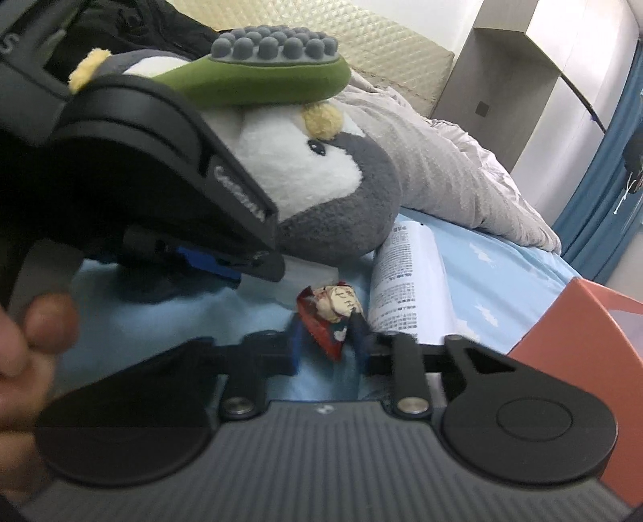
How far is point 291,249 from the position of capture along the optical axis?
0.653 feet

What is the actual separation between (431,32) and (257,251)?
75.01 inches

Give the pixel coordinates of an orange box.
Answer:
(583, 321)

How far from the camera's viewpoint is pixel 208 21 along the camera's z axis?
1.14 metres

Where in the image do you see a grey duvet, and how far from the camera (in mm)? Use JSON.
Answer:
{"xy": [462, 173], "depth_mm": 384}

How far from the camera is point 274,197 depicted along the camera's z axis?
184 millimetres

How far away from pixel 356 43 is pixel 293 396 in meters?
1.69

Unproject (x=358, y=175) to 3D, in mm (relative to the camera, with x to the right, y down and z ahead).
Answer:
(22, -52, 206)

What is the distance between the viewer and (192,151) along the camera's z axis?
0.215 feet

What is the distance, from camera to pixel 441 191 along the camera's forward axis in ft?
1.20

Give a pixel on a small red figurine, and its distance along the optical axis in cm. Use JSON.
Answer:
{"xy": [332, 317], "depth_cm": 14.2}

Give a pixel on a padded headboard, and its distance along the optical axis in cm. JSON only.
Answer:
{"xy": [402, 52], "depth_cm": 138.1}

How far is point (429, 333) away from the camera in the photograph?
0.478 ft

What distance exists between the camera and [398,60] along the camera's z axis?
140.9 centimetres

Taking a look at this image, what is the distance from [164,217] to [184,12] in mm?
1734

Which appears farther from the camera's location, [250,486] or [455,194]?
[455,194]

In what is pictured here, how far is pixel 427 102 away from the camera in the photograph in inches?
61.96

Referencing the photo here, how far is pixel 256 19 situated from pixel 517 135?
1.60 m

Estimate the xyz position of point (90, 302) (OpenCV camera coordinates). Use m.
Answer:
(-0.135, 0.031, 0.129)

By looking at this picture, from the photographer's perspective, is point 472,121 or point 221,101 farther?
point 472,121

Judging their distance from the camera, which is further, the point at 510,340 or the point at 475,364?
the point at 510,340
